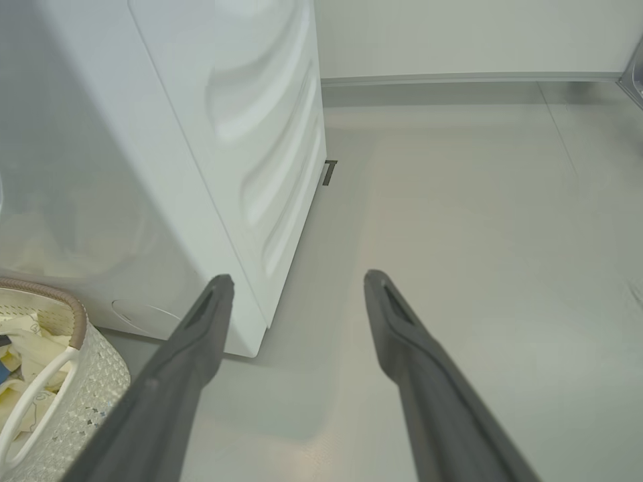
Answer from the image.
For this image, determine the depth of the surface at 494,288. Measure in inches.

I'd say 18.2 in.

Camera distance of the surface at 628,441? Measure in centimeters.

33.6 cm.

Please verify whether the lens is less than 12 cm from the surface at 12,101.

no

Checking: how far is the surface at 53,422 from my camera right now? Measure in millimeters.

About 277 mm.

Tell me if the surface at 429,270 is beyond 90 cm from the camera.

no

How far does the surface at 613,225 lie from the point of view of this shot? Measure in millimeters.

Somewhere near 513 mm.

